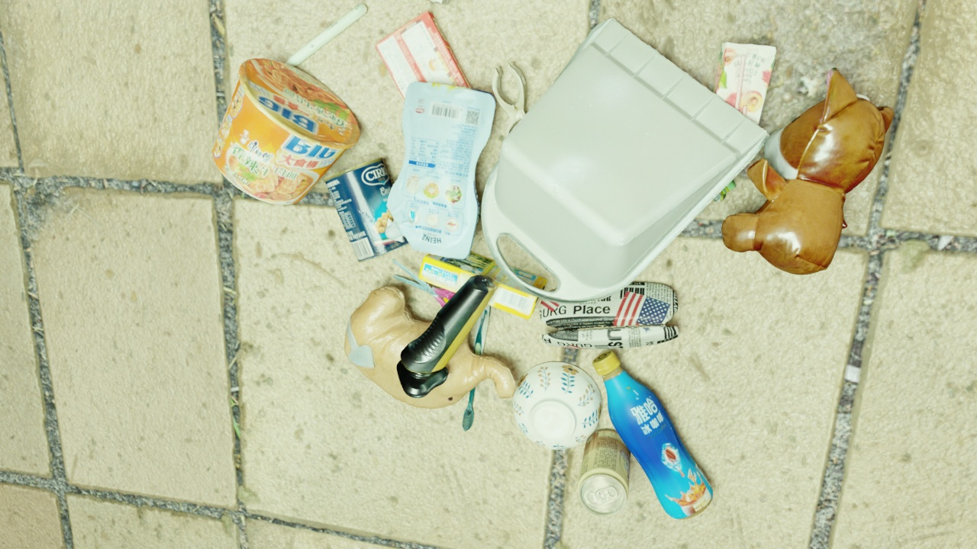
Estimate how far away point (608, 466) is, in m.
0.817
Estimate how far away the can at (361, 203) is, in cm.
85.2
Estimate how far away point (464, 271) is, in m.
0.818
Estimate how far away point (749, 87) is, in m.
0.723
